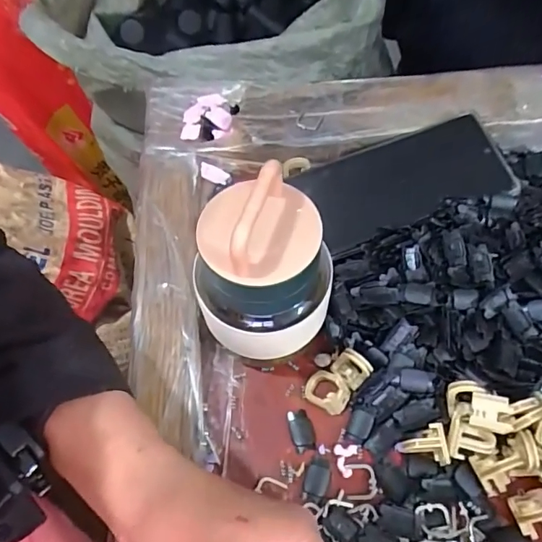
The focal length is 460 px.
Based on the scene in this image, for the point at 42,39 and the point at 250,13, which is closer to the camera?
the point at 42,39

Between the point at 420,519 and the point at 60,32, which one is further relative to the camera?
the point at 60,32

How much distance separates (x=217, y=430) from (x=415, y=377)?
0.407ft

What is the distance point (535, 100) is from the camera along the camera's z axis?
0.358 metres

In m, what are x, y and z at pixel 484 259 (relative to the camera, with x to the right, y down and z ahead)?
(0.134, -0.007, 0.289)

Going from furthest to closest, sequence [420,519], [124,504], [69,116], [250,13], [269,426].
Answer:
[69,116] > [250,13] > [269,426] > [420,519] > [124,504]

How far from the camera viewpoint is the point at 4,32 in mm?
602

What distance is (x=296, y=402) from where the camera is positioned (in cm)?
28.8

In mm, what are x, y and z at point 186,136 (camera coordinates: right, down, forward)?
(-69, -110, 380)

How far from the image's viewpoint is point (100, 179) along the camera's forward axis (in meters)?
0.889

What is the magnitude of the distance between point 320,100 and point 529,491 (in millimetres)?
301

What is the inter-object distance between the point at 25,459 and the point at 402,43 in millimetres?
795

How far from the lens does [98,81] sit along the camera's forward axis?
1.564 ft

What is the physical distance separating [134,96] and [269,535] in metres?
0.425

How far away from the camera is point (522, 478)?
0.851ft

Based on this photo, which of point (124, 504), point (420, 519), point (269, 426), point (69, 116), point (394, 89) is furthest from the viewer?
point (69, 116)

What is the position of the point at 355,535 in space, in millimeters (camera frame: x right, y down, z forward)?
(46, 142, 249)

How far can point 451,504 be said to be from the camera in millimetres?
254

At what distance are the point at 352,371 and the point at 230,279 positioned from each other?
12.1cm

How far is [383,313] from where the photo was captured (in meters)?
0.289

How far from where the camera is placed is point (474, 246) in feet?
0.957

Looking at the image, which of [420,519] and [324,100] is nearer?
[420,519]

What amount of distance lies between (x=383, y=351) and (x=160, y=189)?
19.9 cm
